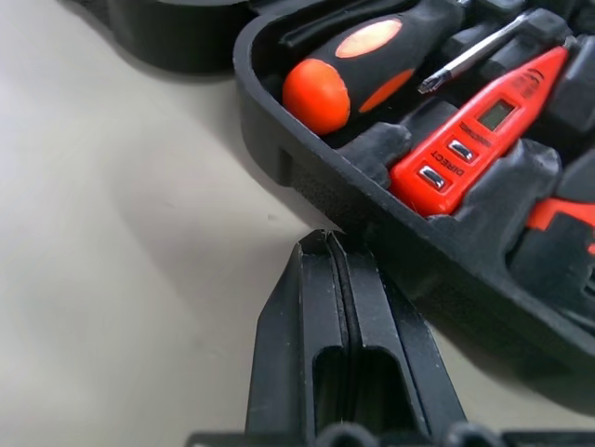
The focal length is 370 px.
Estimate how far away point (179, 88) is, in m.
0.12
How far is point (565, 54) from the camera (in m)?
0.13
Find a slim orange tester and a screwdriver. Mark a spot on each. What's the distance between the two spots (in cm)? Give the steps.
Slim orange tester: pixel (432, 179), depth ≈ 9.7 cm
Screwdriver: pixel (366, 62), depth ≈ 10.8 cm
Difference across the image ≈ 3.9 cm
Depth difference = 10.8 - 9.7 = 1.1 cm
Straight-line distance = √(difference across the image² + depth difference²) = √(3.9² + 1.1²) = 4.1 cm
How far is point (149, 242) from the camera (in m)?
0.10
